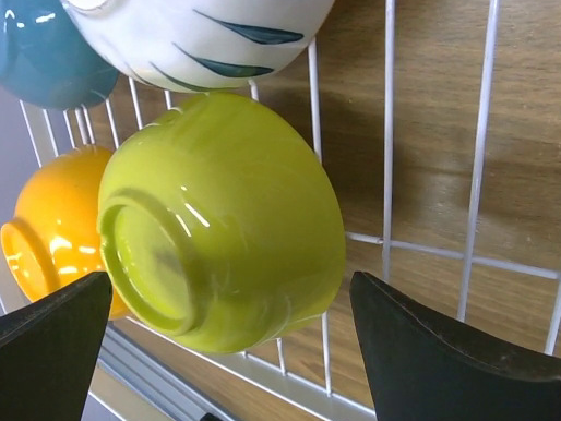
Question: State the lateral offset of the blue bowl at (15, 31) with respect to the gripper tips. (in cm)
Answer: left by 9.1 cm

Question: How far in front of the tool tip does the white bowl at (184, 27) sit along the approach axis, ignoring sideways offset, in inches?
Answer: 1.3 in

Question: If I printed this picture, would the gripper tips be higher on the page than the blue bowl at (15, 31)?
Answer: no

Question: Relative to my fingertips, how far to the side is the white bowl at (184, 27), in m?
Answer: left by 0.010 m

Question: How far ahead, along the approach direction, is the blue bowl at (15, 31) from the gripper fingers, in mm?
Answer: 98 mm

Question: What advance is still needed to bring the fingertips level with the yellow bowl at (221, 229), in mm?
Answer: 8 mm

